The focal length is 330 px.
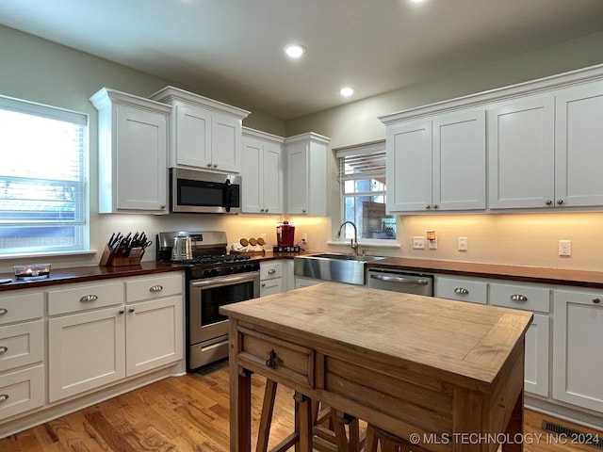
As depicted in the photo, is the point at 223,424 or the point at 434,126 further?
the point at 434,126

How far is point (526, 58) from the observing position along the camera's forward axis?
2.86m

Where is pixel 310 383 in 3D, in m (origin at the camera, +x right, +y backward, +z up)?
(0.03, -1.18, -0.56)

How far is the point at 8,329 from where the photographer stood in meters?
2.00

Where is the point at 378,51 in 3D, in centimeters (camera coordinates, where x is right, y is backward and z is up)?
(65, -283, 148)

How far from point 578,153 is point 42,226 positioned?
4.11 meters

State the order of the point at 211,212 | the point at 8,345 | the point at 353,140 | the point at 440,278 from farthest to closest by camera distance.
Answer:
the point at 353,140, the point at 211,212, the point at 440,278, the point at 8,345

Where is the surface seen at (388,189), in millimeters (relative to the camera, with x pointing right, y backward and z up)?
(876, -3354, 365)

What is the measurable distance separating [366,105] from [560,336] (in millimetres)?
2882

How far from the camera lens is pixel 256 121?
4344mm

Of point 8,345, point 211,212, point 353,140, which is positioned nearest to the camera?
point 8,345

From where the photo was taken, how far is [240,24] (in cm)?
247

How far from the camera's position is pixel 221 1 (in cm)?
221

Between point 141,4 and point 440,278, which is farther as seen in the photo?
point 440,278

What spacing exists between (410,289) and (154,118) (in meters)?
2.69

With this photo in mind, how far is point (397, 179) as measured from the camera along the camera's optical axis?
3275 millimetres

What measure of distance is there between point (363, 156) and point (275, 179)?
1116 millimetres

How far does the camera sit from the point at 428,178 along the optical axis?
307 cm

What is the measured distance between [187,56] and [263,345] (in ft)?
8.75

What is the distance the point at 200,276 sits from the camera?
291 centimetres

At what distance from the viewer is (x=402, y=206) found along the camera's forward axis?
128 inches

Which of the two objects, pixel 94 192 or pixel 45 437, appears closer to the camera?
pixel 45 437

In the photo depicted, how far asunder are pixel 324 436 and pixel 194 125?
9.04 ft
